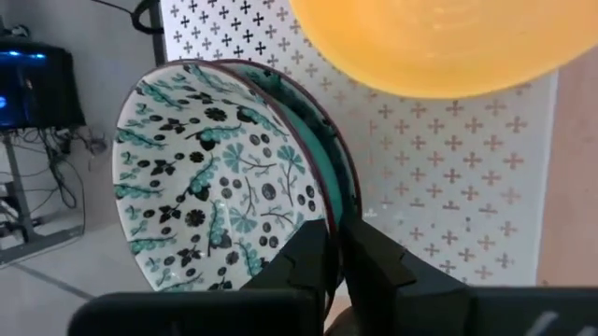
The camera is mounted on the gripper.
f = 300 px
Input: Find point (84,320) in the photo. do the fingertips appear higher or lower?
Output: The fingertips are higher in the photo.
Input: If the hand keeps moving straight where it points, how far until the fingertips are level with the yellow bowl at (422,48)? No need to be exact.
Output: Looks like 2 inches.
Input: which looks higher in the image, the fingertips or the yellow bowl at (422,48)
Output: In the image, the yellow bowl at (422,48) appears higher than the fingertips.
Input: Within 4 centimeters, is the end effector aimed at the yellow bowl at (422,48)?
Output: no
